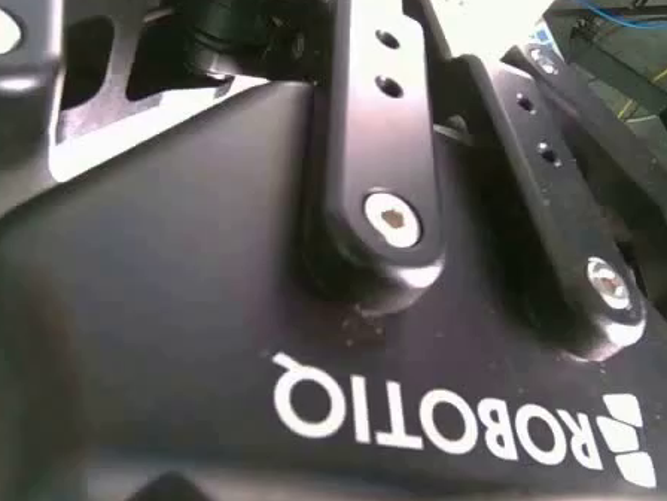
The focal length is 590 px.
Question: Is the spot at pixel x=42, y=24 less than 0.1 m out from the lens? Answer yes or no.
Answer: yes

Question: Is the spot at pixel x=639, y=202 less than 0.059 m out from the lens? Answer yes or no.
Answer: no

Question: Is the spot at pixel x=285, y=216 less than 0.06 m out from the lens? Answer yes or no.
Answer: no

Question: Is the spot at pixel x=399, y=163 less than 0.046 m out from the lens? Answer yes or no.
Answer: no

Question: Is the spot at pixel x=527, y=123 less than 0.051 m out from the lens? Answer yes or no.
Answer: no

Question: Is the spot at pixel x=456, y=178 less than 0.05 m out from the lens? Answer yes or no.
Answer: no

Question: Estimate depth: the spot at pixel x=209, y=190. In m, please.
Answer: 0.077

